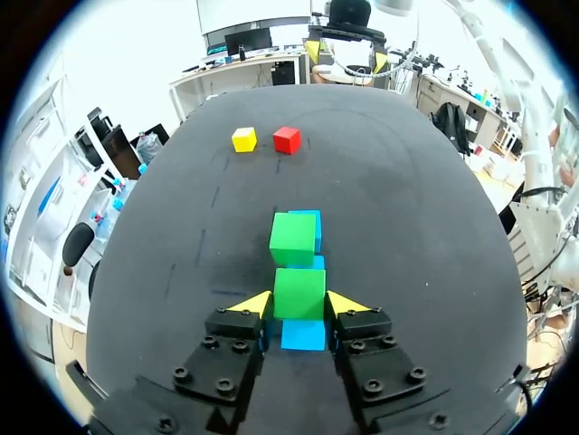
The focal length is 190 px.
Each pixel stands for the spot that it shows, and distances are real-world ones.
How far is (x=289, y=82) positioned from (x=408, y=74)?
1418mm

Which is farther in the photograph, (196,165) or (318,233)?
(196,165)

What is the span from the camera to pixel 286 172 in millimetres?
255

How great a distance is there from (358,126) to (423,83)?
1.889m

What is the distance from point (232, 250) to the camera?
191 mm

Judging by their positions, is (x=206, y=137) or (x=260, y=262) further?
(x=206, y=137)

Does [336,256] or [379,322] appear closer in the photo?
[379,322]

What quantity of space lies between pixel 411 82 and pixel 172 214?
96.42 inches

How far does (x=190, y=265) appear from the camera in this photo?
18.2cm

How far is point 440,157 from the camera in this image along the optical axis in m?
0.277

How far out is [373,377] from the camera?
0.136 ft

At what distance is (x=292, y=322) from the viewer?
122 millimetres

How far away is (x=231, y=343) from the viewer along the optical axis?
0.060 m

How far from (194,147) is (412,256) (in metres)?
0.406

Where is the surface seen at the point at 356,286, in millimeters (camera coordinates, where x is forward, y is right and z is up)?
(163, 54, -60)

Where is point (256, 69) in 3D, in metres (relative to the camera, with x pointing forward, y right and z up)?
(2.147, -0.633, 2.290)

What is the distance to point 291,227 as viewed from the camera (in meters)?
0.134

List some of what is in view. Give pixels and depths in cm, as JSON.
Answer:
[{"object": "green cube", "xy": [298, 291], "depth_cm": 10.4}]
